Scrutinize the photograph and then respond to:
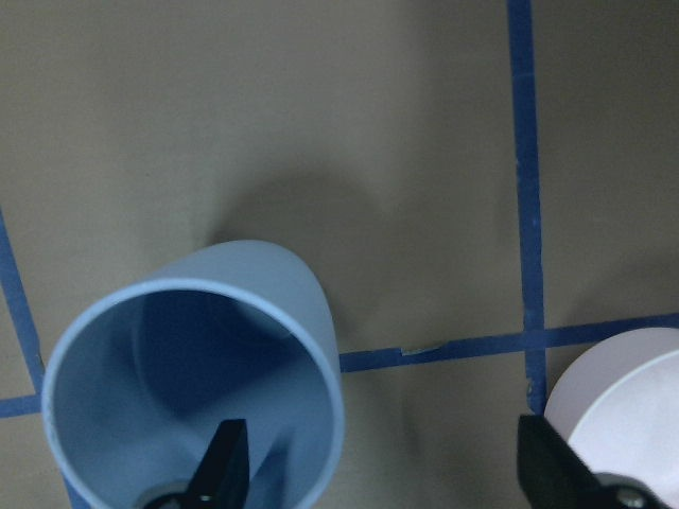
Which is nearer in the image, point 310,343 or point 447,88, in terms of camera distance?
point 310,343

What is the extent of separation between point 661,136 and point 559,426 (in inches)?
5.26

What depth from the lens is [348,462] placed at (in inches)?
9.88

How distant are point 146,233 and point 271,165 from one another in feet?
0.212

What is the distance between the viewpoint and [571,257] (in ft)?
0.740

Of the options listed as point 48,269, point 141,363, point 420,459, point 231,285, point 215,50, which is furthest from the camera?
point 420,459

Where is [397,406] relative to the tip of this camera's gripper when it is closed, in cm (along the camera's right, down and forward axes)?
(1.5, 1.7, 8.3)

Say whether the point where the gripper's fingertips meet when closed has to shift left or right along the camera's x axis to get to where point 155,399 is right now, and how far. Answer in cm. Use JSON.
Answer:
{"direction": "left", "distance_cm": 7.9}

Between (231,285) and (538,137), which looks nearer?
(231,285)

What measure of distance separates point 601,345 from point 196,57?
0.217 metres

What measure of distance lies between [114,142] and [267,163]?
6.7 centimetres

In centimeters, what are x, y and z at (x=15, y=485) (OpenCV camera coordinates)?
(-17.0, 11.9, 25.4)

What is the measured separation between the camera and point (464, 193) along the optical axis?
0.219 meters

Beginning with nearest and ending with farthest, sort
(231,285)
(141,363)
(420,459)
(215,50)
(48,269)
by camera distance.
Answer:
(231,285), (141,363), (215,50), (48,269), (420,459)

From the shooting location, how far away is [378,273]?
22.7 cm

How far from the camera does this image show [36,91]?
0.208 meters

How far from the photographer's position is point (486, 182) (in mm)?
218

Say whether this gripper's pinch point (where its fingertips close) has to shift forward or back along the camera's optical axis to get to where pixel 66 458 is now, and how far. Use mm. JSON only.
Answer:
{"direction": "back", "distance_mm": 30}

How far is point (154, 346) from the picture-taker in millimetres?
186

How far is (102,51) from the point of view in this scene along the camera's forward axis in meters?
0.204

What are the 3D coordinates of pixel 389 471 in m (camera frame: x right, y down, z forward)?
(0.024, 0.110, 0.252)

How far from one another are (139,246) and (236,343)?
0.205ft

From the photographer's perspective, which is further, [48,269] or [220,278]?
[48,269]

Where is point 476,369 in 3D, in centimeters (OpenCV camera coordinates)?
(6.5, 5.5, 23.9)

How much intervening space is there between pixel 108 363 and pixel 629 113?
0.227 meters

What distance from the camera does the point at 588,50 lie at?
0.205 m

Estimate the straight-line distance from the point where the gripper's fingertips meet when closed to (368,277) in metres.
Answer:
0.083
